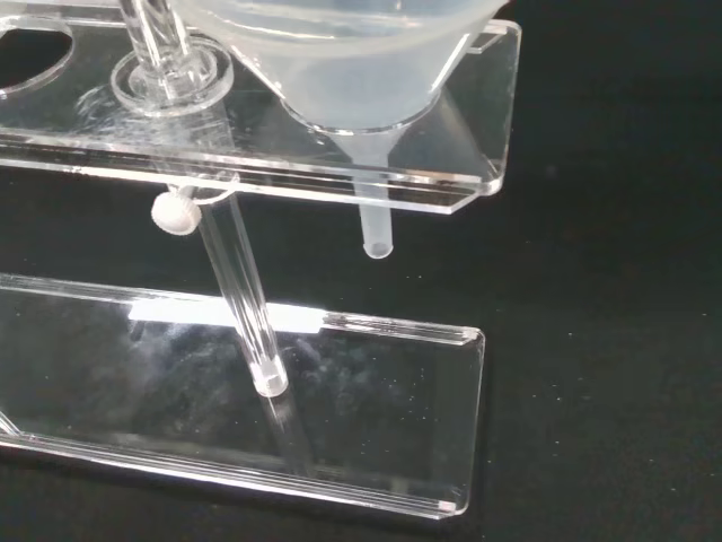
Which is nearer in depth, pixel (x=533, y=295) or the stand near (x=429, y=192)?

That would be the stand near (x=429, y=192).

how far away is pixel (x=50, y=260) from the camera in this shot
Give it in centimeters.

Estimated at 40.6 centimeters.

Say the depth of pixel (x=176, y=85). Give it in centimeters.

Close to 19.5 centimeters.

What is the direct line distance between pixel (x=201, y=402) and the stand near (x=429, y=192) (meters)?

approx 0.206 meters

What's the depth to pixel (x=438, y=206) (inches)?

6.7 inches, roughly.

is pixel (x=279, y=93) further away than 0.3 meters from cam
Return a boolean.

False

